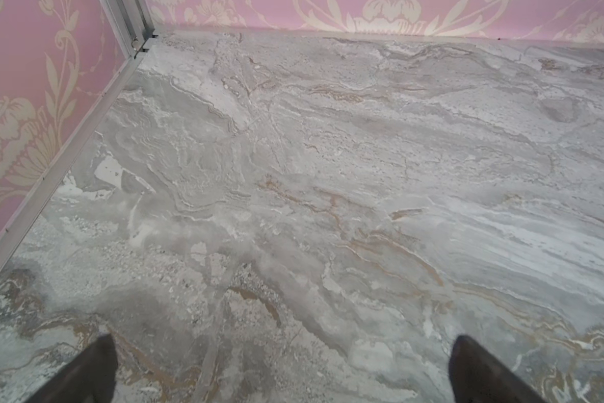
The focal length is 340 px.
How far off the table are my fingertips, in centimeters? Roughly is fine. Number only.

11

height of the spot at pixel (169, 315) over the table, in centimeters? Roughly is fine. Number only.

0

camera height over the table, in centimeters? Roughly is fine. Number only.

21

